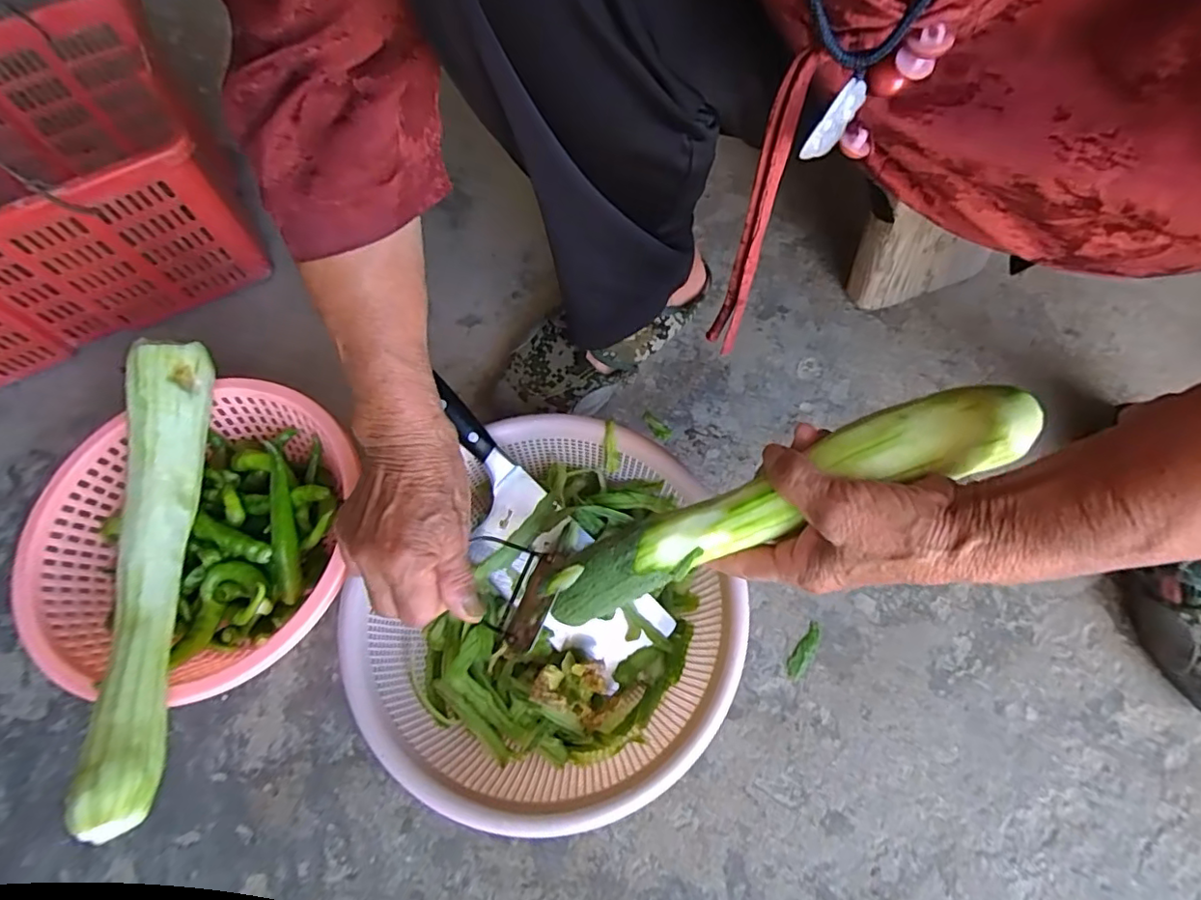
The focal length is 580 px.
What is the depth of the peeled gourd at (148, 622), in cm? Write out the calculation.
Edge pixels: (176, 342), (106, 842)
Real size ≈ 33.8 cm
Size in pixels = √((176 − 106)² + (842 − 342)²) = 505 px
Distance from the camera = focal length × real size / size in pixels = 580 × 33.8 / 505 = 38.8 cm
